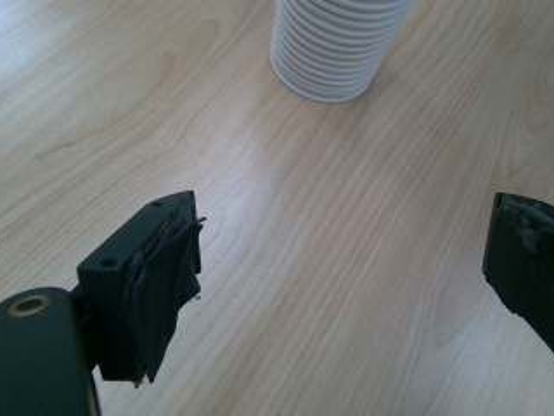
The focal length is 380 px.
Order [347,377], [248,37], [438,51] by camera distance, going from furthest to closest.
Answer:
[438,51]
[248,37]
[347,377]

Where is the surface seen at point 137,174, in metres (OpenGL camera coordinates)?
(-0.073, 0.018, -0.204)

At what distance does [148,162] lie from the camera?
20.7cm

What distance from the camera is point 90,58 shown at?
0.23 metres

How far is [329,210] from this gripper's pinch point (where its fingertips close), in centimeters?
9.8

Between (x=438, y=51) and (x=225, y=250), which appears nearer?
(x=225, y=250)

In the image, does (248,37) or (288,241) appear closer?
(288,241)

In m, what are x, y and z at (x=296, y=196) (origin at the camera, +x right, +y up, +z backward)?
(0.012, 0.006, -0.209)

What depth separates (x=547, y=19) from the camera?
0.31 meters

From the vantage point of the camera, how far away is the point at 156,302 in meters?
0.08

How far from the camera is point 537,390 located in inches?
7.17

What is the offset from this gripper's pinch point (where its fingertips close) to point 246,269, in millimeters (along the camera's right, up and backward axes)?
(-33, -24, -78)

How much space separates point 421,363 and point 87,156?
202 millimetres

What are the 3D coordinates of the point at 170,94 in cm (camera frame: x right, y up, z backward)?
(-6.3, 6.7, -22.7)

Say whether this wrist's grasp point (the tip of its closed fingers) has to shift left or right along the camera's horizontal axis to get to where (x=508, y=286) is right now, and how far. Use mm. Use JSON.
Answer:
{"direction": "right", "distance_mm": 31}

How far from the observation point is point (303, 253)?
0.20m

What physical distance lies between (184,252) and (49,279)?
0.13 meters

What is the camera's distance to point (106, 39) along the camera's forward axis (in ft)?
0.78

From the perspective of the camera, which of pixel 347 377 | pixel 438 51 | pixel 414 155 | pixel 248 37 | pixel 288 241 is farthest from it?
pixel 438 51

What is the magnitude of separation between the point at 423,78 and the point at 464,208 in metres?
0.10

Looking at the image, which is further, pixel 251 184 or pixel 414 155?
pixel 414 155

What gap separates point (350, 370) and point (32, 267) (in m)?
0.15

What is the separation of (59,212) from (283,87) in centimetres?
14.5

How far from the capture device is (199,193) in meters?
0.20

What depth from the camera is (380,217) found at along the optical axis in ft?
0.69

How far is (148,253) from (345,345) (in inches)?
5.28

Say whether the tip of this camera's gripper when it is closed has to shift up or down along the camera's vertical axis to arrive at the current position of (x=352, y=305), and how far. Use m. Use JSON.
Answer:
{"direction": "down", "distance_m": 0.043}
